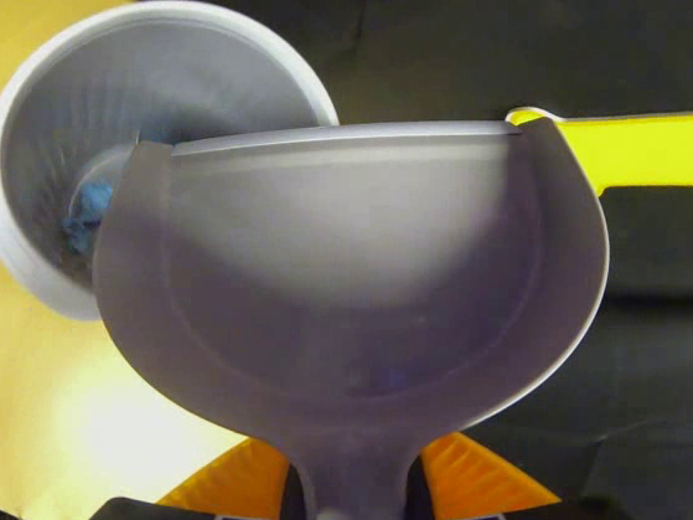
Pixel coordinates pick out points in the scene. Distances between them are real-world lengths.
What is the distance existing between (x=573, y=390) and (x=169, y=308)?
0.728 metres

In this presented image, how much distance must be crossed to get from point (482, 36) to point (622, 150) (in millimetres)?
177

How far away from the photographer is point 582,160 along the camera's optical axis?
337mm

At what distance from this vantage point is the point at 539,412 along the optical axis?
66.3 cm

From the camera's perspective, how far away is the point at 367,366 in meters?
0.164

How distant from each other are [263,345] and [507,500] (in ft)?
0.399

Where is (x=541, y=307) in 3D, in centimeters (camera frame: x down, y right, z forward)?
(2.4, 8.4, 15.6)

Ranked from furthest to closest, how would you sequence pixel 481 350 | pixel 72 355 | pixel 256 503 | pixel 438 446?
pixel 72 355 > pixel 481 350 > pixel 438 446 > pixel 256 503

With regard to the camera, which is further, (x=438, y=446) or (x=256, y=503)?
(x=438, y=446)

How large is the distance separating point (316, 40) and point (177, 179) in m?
0.265

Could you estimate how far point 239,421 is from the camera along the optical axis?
0.403ft

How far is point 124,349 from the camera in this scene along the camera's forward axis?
0.402 ft

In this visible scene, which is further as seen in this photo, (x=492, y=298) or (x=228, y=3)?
(x=228, y=3)

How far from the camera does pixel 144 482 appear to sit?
402mm

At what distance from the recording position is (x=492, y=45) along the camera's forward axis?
10.31 inches

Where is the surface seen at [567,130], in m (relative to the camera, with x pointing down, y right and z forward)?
(-0.134, 0.205, 0.308)

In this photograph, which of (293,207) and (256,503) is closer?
(256,503)

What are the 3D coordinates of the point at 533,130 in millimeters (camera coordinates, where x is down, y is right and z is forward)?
(-75, 96, 177)

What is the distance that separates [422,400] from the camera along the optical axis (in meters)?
0.146

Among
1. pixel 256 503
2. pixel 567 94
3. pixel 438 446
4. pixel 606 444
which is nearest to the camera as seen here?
pixel 256 503

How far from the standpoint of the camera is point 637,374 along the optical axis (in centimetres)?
54.0

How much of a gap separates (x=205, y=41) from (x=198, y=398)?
0.911 feet

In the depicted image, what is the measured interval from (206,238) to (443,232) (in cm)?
11.2
